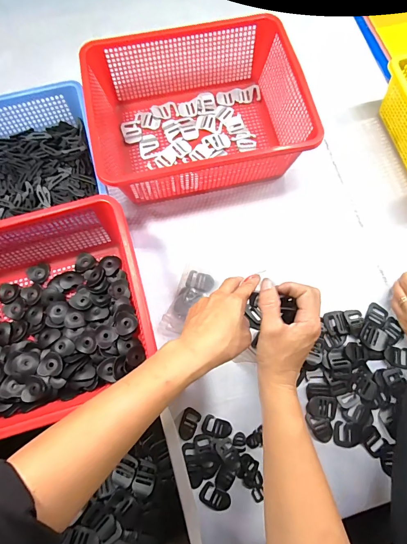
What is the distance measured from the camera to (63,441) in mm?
250

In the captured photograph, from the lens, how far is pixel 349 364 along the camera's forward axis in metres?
0.475

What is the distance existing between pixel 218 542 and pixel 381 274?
46.2 centimetres

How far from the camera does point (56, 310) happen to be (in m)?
0.492

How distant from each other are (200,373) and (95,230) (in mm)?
308

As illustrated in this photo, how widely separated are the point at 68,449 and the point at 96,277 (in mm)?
307

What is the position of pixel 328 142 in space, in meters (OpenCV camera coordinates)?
(0.240, -0.248, 0.610)

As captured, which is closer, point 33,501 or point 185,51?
point 33,501

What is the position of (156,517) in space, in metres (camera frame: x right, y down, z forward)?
(-0.061, 0.319, 0.413)

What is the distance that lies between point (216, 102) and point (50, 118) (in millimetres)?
308

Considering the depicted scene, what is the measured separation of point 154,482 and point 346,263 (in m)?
0.440

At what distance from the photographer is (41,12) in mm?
709

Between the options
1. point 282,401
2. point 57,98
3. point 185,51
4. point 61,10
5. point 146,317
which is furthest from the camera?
point 61,10

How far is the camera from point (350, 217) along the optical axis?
559mm

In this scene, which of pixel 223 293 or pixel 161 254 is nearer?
pixel 223 293

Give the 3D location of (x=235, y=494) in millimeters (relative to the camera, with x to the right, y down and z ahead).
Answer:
(45, 307, 441)

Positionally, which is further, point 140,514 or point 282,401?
point 140,514

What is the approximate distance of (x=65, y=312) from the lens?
1.617 ft

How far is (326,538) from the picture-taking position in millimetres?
260

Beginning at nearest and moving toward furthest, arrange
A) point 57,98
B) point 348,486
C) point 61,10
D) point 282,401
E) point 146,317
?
1. point 282,401
2. point 146,317
3. point 348,486
4. point 57,98
5. point 61,10

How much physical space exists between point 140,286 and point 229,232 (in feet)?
0.703

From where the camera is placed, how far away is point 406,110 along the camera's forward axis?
1.806 ft

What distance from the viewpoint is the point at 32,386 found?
45.3 centimetres
